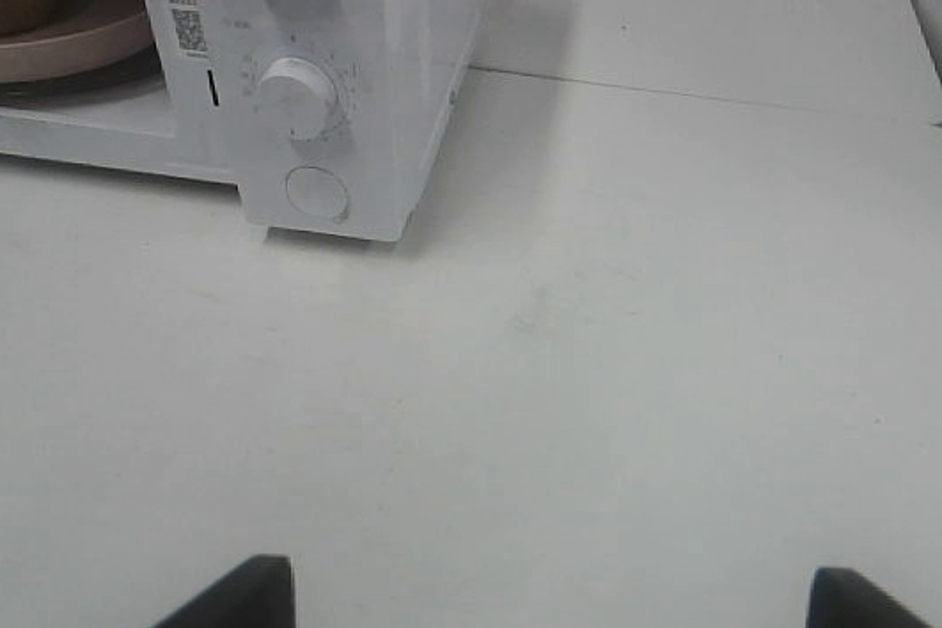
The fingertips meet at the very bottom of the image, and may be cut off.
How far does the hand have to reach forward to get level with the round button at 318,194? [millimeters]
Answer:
The round button at 318,194: 405 millimeters.
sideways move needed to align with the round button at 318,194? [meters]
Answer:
It comes to 0.127 meters to the left.
